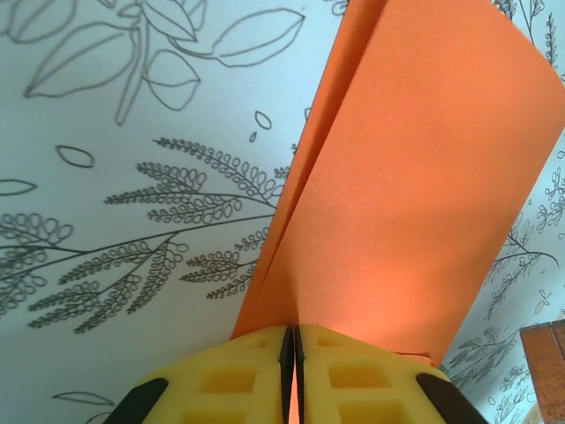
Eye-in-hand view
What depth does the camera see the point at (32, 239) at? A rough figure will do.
Looks like 2 in.

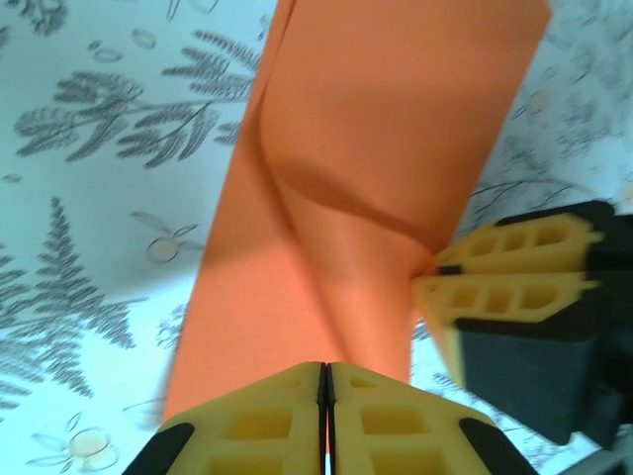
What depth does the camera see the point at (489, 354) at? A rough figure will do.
Looks like 5 in.

